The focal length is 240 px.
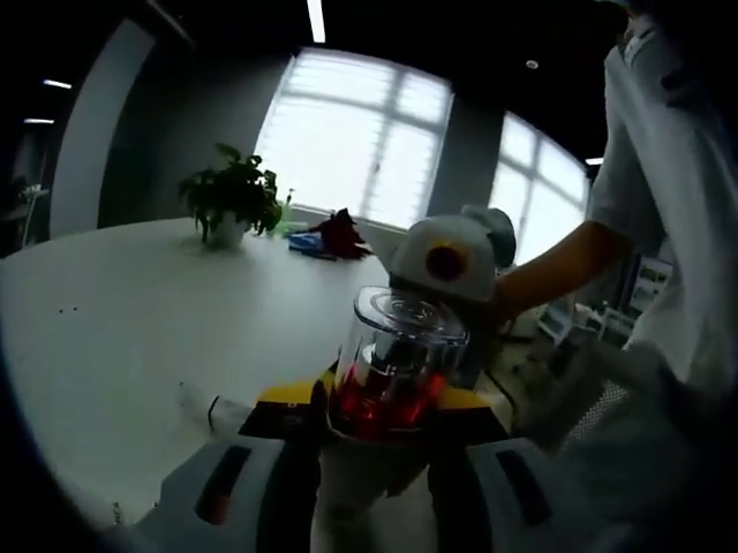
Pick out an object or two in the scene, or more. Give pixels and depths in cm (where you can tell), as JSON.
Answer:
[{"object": "potted plant", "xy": [231, 196], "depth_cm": 64.8}, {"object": "clear jar", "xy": [386, 391]}, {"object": "slim tube", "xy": [212, 406], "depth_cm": 14.7}, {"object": "white table", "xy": [114, 311]}]

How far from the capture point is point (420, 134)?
7.062 feet

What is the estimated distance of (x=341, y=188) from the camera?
2.220 meters

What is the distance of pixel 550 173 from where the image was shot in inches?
92.93

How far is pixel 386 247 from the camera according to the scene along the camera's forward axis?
2.285 m

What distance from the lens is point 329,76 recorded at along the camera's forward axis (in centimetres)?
186.7

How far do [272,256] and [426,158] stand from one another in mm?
2024

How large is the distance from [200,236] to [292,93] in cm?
203.0

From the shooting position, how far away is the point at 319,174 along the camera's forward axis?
2156 millimetres

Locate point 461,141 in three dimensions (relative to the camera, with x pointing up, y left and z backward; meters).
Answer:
(1.407, -0.912, -2.149)

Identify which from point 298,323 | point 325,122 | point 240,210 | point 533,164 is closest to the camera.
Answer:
point 298,323

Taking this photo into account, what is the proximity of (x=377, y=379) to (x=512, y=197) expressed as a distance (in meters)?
2.960

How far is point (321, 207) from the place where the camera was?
2242 millimetres

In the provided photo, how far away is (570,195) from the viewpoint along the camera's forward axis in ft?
8.104

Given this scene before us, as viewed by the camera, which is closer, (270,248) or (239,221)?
(239,221)

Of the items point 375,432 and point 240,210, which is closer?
point 375,432

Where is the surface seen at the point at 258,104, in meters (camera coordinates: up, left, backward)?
(1.722, 1.154, -1.793)

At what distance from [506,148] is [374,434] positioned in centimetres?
305.2
